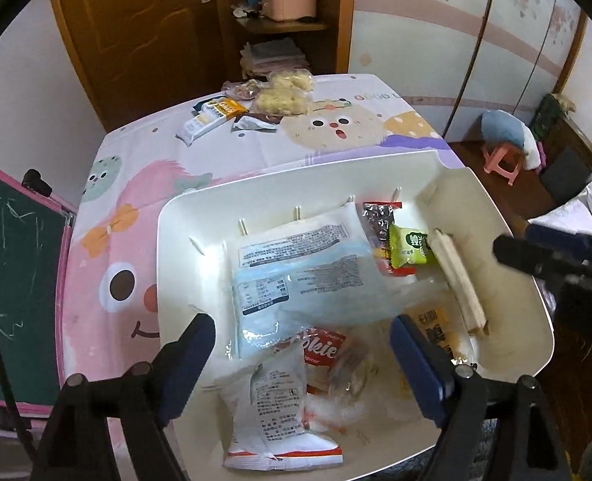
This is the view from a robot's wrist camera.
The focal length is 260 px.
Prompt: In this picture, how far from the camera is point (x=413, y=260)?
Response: 24.0 cm.

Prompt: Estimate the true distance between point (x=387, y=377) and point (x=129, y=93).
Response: 171.0 cm.

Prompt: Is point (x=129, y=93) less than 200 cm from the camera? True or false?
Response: True.

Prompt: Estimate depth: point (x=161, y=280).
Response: 17.3 cm.

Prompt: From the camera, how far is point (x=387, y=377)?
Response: 19.0 cm.

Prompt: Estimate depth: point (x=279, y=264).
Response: 22.9 cm.

